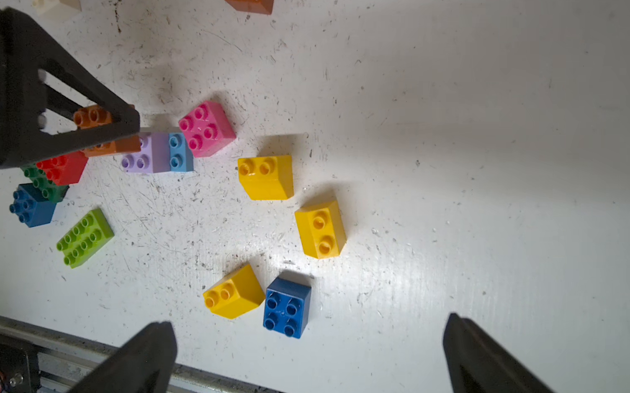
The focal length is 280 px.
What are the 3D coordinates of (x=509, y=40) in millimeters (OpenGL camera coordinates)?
(124, 93, -180)

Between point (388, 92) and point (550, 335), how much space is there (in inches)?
7.32

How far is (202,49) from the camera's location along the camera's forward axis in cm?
22.6

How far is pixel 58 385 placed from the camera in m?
0.328

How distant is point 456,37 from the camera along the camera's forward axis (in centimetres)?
18.5

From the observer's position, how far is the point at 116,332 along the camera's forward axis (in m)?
0.295

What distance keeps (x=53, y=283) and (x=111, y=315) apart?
8.6cm

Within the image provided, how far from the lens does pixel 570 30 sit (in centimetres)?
17.2

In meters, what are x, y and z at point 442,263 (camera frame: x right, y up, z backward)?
(0.089, -0.043, -0.205)

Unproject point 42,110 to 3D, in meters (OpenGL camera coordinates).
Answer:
(-0.141, 0.042, -0.136)

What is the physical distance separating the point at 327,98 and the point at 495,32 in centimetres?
11.4

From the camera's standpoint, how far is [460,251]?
201mm

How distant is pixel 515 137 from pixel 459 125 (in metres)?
0.035

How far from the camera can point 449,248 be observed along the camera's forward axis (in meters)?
0.202

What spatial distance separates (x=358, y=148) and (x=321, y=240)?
0.067m

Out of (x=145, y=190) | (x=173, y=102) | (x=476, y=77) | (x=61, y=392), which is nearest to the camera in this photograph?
(x=476, y=77)

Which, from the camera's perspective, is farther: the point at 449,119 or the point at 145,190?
the point at 145,190

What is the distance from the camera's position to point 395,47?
0.192m

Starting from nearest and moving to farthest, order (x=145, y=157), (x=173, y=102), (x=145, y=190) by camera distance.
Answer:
(x=145, y=157) → (x=173, y=102) → (x=145, y=190)

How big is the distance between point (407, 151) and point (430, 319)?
116mm

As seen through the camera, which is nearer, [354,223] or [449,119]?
[449,119]

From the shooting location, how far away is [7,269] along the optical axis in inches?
12.77

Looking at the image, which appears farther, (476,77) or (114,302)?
(114,302)
